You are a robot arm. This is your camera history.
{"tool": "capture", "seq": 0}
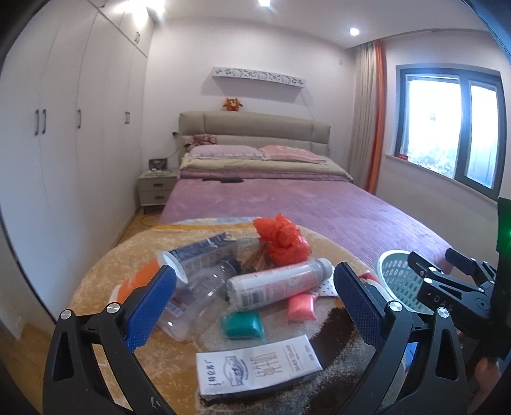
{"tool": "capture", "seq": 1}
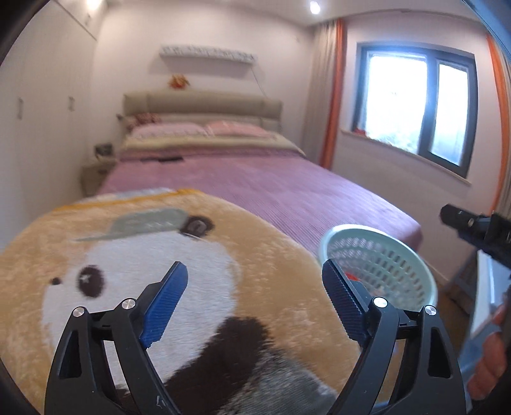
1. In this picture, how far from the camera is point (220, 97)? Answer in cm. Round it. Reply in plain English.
The depth of point (220, 97) is 189 cm.
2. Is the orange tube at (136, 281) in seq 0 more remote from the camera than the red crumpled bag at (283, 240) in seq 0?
nope
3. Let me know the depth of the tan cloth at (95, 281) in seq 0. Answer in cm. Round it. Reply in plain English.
The distance between the lens and the tan cloth at (95, 281) in seq 0 is 25 cm.
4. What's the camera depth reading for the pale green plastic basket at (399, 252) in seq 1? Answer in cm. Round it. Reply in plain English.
From the lens, the pale green plastic basket at (399, 252) in seq 1 is about 36 cm away.
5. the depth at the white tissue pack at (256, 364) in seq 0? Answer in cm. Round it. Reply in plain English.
The depth of the white tissue pack at (256, 364) in seq 0 is 16 cm.
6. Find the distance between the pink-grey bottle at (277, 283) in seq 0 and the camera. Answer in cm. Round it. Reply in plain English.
The camera depth at the pink-grey bottle at (277, 283) in seq 0 is 25 cm.
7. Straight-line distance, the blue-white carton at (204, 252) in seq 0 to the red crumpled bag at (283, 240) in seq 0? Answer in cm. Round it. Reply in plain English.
A string stretched from the blue-white carton at (204, 252) in seq 0 to the red crumpled bag at (283, 240) in seq 0 would measure 13 cm.
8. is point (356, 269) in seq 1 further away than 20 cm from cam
yep
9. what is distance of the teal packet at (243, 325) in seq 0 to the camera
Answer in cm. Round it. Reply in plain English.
Relative to the camera, the teal packet at (243, 325) in seq 0 sits at a depth of 22 cm.
